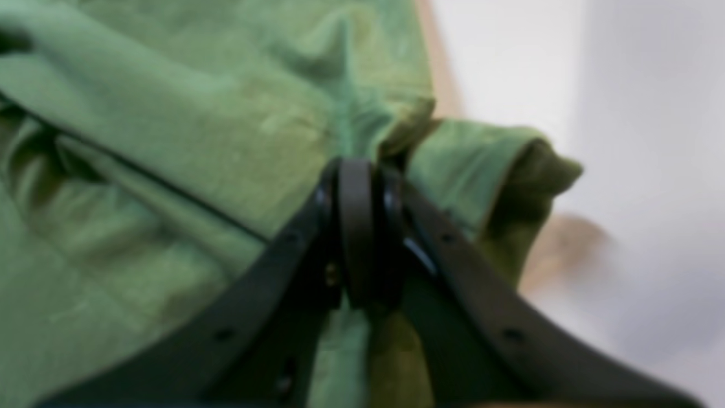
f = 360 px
Q1. How far is the spot at [366, 19] from where the picture was taken, in m? Just the number.
A1. 0.140

Q2. Would you say the spot at [724, 398] lies more than 0.067 meters from where the camera is? Answer yes or no.
A2. yes

Q3. Could you estimate how far the spot at [464, 312] is from the camera, in m? Just the number.
A3. 0.062

